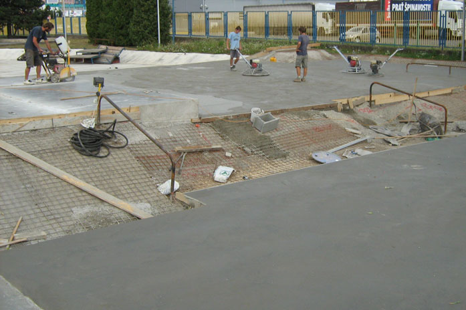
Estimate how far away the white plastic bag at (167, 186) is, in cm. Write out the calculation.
Edge pixels: (159, 191), (178, 182)
Physical span ~ 33.1 cm
Span in pixels = sqrt((178 - 159)**2 + (191 - 182)**2) = 21 px
Focal length ~ 500 px
Depth = focal length * physical span / span in pixels = 500 * 33.1 / 21 = 788.1 cm
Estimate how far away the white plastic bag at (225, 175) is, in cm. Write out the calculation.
Edge pixels: (214, 171), (234, 171)
Physical span ~ 33.9 cm
Span in pixels = 234 - 214 = 20 px
Depth = focal length * physical span / span in pixels = 500 * 33.9 / 20 = 847.5 cm
